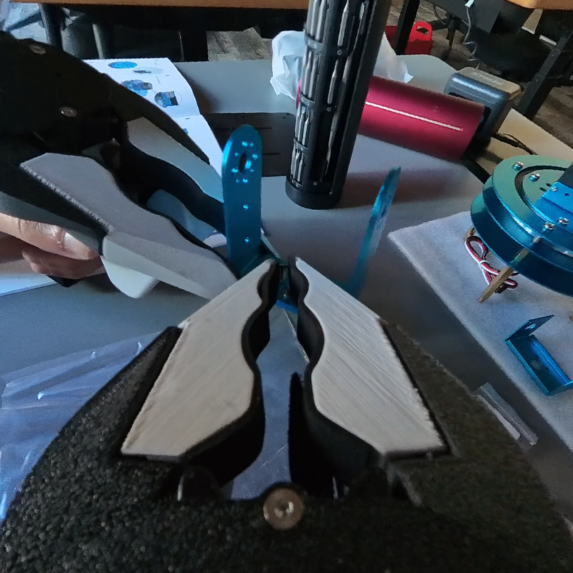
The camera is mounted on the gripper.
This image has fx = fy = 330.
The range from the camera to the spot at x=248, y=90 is 46.0 cm.
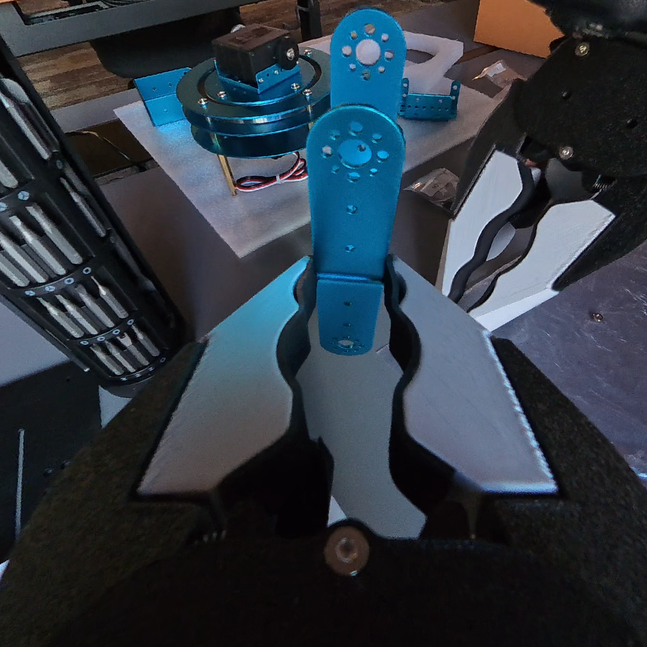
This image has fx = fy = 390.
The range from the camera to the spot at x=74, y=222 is 15.2 cm.
